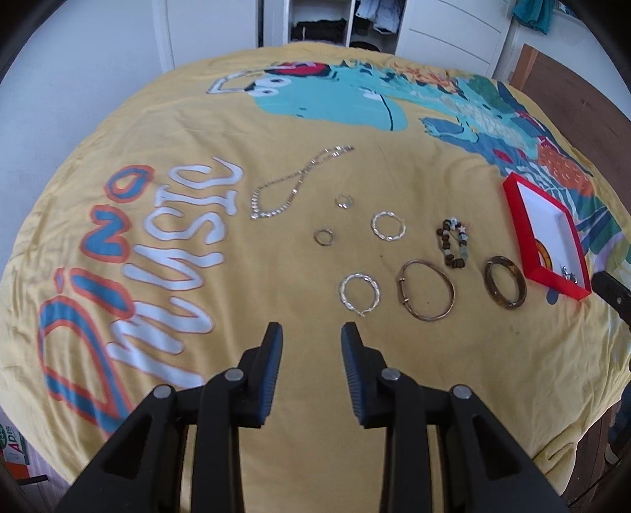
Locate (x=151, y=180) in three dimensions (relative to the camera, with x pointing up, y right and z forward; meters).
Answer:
(0.123, -0.232, 0.276)

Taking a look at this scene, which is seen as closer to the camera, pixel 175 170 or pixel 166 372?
pixel 166 372

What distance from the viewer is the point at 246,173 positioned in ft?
0.96

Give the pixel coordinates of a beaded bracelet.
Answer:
[454, 243]

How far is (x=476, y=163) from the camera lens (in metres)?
0.36

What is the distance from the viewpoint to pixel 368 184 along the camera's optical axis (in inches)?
11.78

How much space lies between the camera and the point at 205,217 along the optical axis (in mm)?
251

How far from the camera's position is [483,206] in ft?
1.00

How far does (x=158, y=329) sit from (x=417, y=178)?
37.0 centimetres

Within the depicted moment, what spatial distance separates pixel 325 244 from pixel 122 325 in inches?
8.88

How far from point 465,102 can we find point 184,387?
1008 millimetres

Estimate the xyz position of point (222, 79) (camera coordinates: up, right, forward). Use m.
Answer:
(0.528, -0.255, 0.502)

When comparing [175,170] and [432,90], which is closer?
[175,170]

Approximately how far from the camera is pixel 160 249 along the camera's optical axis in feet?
0.73

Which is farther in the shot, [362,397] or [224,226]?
[224,226]

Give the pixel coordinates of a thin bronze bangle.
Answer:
(426, 290)

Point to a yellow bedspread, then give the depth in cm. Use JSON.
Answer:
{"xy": [276, 454], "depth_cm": 14.5}

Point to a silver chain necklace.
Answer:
[292, 184]

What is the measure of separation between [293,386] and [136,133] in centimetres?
54.5

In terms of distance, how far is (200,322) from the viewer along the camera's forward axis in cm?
19.3

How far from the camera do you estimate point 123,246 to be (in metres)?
0.22
